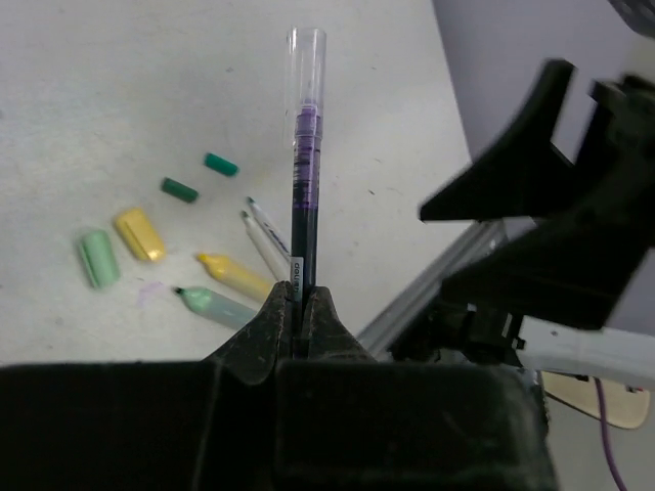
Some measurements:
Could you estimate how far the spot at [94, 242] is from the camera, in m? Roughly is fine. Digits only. 0.30
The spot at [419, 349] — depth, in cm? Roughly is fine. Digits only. 61
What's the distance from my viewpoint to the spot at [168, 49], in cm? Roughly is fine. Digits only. 35
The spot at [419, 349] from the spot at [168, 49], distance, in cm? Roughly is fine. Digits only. 51
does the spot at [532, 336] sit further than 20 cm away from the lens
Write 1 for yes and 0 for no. 1
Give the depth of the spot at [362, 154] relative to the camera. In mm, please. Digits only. 523
